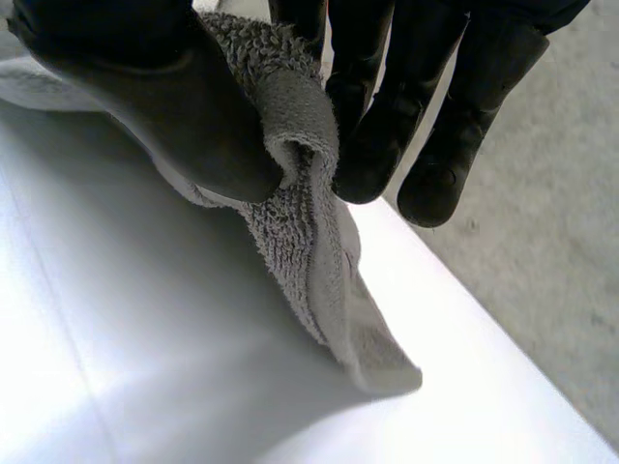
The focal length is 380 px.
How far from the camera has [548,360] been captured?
0.54 meters

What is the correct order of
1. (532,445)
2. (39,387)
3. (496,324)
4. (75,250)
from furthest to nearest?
(496,324) → (532,445) → (75,250) → (39,387)

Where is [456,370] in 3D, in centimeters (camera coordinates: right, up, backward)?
(17.4, -16.5, -43.9)

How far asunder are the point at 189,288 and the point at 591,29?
0.58 meters

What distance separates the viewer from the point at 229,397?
0.835 ft

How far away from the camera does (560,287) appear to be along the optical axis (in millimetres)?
529

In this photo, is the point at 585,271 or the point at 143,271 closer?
the point at 143,271

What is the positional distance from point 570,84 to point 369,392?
0.48m

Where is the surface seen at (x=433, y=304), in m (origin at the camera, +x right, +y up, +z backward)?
(0.174, -0.104, -0.519)

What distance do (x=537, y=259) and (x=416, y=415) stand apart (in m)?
0.33

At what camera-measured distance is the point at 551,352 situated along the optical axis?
1.775 feet

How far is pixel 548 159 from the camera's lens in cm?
52.4

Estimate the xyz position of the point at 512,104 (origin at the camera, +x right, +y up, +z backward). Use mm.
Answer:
(298, 179, -547)

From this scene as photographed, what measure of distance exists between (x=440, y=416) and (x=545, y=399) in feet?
0.78

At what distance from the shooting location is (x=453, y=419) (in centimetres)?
37.4

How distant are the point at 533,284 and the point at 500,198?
0.13 meters

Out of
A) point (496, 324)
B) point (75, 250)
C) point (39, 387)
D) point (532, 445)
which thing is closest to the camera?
point (39, 387)

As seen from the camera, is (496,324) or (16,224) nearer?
(16,224)

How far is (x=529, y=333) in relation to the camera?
55.8 cm

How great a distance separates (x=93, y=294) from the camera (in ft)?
0.85

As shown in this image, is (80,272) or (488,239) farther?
(488,239)

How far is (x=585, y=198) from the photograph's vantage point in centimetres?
50.2

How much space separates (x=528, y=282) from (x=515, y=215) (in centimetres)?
10.1
